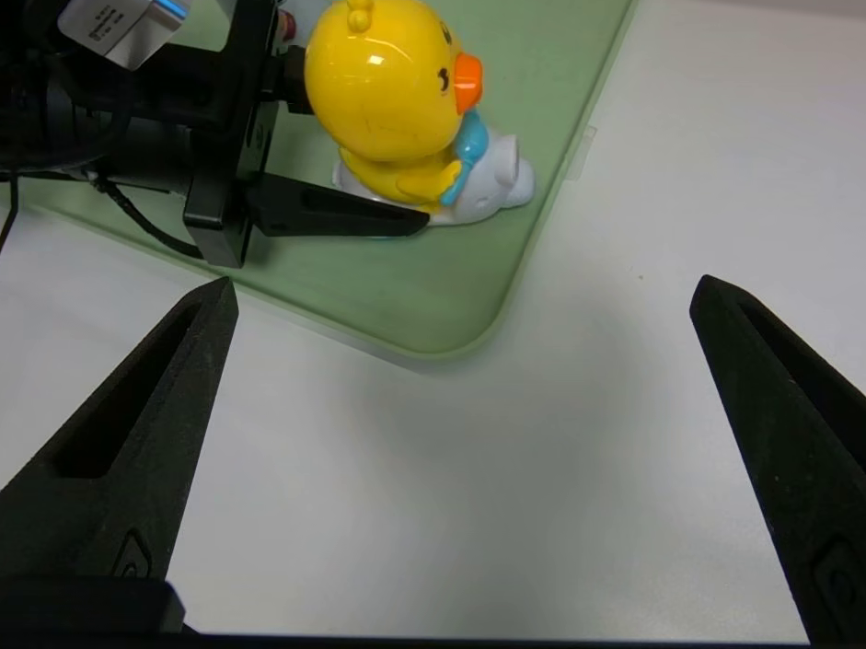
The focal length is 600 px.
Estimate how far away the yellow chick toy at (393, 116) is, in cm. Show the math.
Real size ~ 5.7 cm
Endpoints: (338, 143), (483, 74)
Size in the image = sqrt((483 - 338)**2 + (143 - 74)**2) = 161 px
Distance from the camera = focal length * real size / size in the image = 600 * 5.7 / 161 = 21.2 cm
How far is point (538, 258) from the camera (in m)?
0.274
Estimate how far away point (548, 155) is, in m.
0.288
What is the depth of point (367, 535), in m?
0.252
